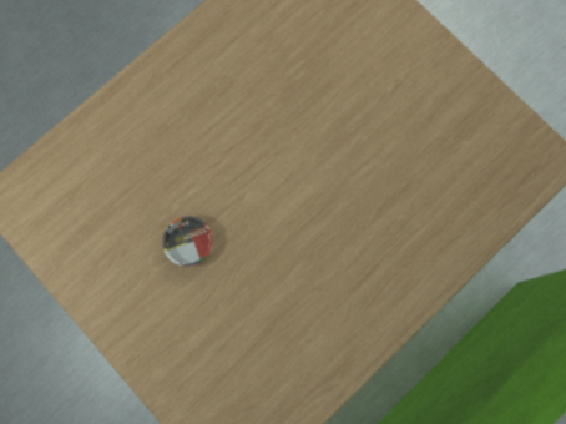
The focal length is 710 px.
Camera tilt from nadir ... 10 degrees
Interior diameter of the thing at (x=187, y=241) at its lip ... 2.7 inches
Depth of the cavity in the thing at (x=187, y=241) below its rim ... 0.5 inches
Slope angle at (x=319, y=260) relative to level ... 0 degrees
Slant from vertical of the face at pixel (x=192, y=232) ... 90 degrees
